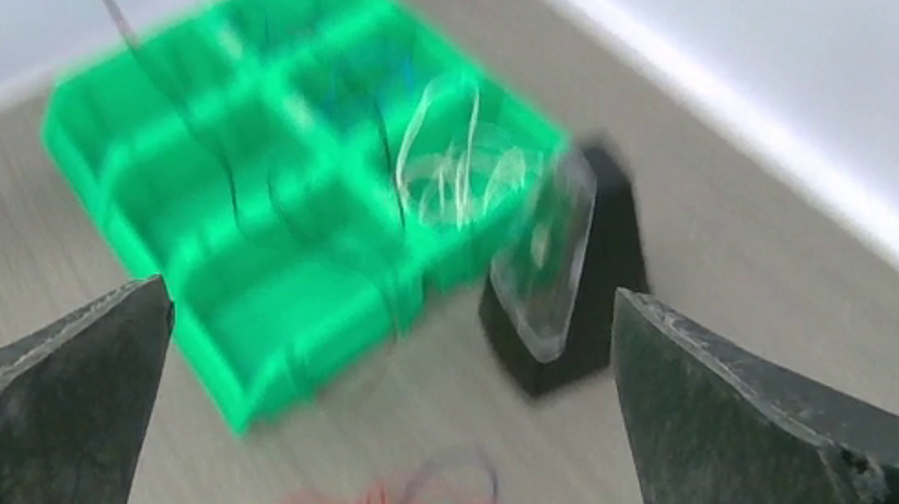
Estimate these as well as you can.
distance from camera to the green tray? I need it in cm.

67.7 cm

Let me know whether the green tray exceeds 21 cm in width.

yes

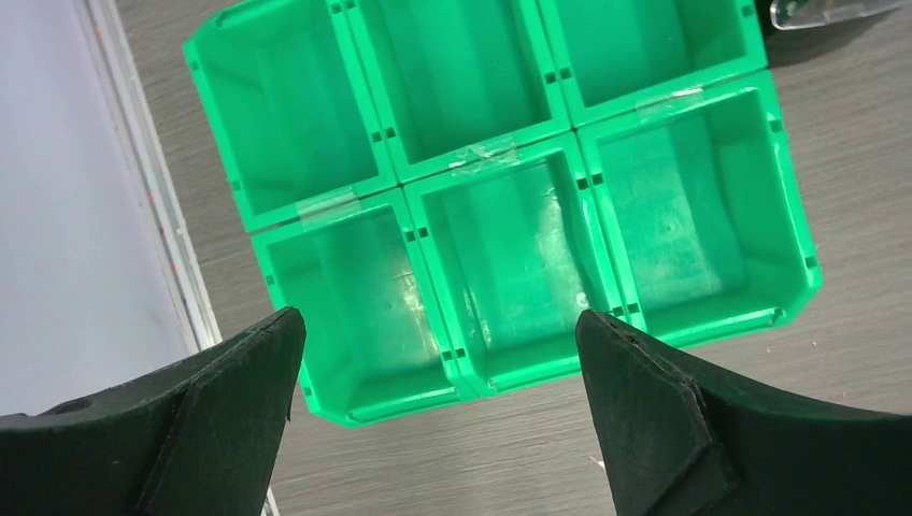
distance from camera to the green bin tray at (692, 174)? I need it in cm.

36.4 cm

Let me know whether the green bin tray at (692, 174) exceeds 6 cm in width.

yes

